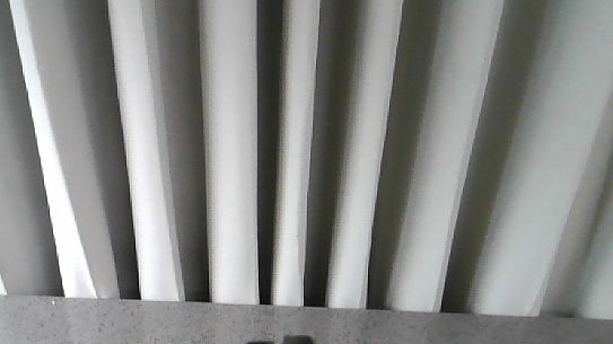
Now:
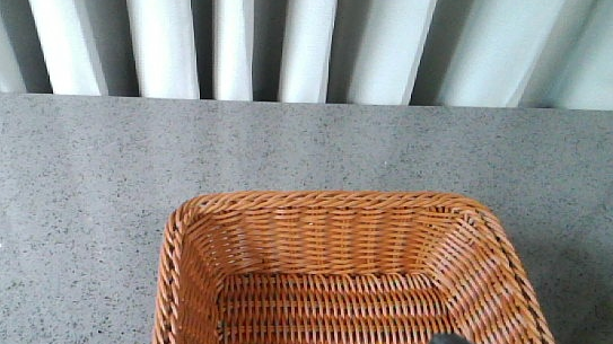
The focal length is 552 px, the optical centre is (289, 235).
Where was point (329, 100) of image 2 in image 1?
[369, 306]
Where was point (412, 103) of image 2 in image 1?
[442, 310]
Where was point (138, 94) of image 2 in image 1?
[209, 300]
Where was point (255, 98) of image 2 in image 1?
[306, 304]
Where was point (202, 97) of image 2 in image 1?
[262, 302]
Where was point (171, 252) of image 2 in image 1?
out of view
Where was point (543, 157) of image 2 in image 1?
out of view
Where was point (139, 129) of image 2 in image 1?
[209, 329]
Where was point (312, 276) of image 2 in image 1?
out of view
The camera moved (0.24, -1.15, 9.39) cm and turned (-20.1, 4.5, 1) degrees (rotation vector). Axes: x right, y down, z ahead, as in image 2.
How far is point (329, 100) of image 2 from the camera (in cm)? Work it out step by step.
Same point in image 1: (369, 306)
Lens distortion: small
Corrected for the turn = (369, 306) rotated by (20.1, -4.5, -1) degrees = (325, 109)
Shift in y = 109 - 100 = 9 px, too small to triangulate
Depth: about 63.6 cm
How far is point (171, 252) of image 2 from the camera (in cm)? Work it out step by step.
Same point in image 1: out of view, so can't triangulate
Depth: about 37.2 cm
